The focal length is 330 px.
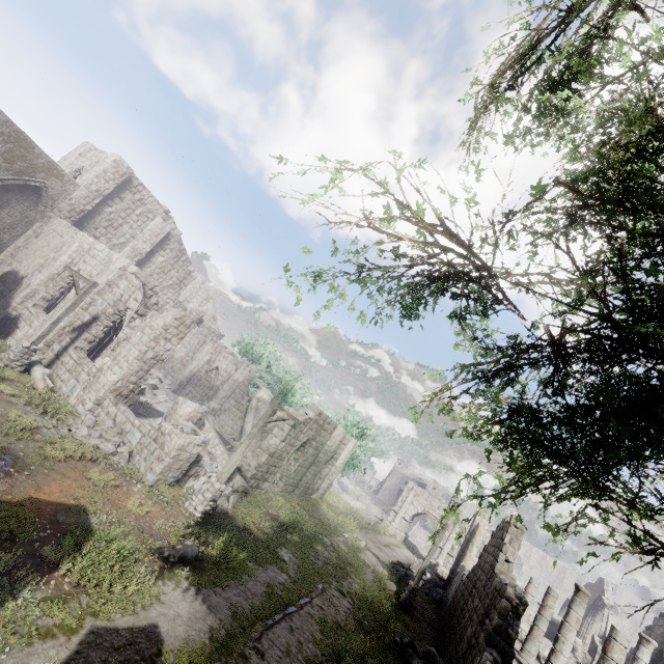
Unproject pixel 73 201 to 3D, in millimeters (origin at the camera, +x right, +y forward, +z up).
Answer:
(-17628, 22609, 8867)

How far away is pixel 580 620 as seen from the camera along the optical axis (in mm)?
12891

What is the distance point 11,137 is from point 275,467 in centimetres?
2411

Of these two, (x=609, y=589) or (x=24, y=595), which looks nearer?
(x=24, y=595)

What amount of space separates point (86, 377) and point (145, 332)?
11.0ft

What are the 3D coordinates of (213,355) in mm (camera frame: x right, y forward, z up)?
(-11293, 31562, -2219)

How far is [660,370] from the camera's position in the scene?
2.17 m

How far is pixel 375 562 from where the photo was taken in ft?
69.9

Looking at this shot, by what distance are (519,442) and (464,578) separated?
2215 centimetres

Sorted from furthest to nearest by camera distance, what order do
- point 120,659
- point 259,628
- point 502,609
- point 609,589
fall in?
point 609,589 > point 502,609 > point 259,628 > point 120,659

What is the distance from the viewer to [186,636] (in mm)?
6699

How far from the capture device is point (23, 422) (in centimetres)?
982

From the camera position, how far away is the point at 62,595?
5906mm

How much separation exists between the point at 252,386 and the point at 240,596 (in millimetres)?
32411

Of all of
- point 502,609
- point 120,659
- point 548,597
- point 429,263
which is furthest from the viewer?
point 548,597

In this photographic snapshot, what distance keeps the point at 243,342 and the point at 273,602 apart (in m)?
37.9

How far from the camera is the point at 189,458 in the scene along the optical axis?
12.5 metres

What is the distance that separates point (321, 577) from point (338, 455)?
14.7 metres

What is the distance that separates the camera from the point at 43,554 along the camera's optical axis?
20.9 ft

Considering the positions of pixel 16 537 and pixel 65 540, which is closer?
pixel 16 537

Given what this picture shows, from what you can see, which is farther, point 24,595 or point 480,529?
point 480,529

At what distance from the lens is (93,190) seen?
76.2 ft

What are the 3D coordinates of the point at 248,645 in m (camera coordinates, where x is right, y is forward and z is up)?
(-1.90, 7.54, -7.13)
